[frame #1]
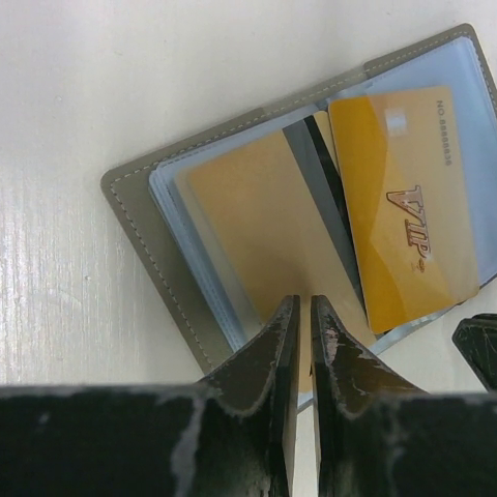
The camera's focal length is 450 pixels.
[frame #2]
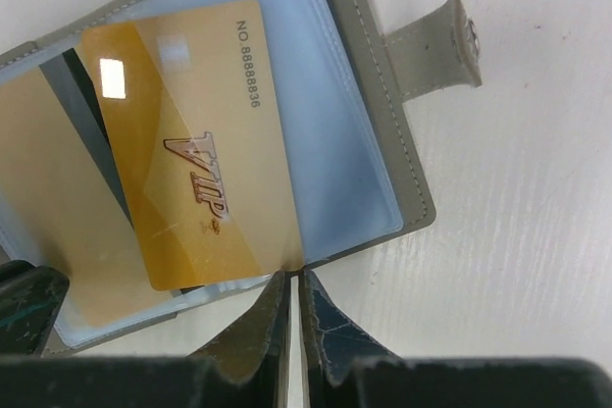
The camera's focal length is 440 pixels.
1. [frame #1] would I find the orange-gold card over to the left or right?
right
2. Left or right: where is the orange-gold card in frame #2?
left
